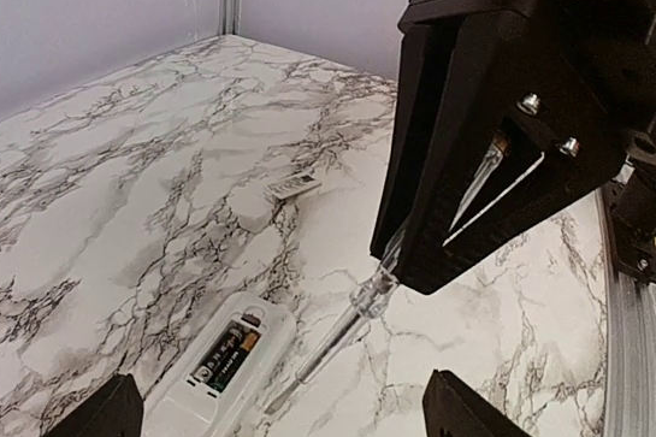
To group a napkin with the white remote control at 201,387, which side of the photo, right or left, should it be placed on?
left

Swinging the camera to the left, is the dark batteries at 222,354 lost from view earlier or later than the middle of the current shot?
later

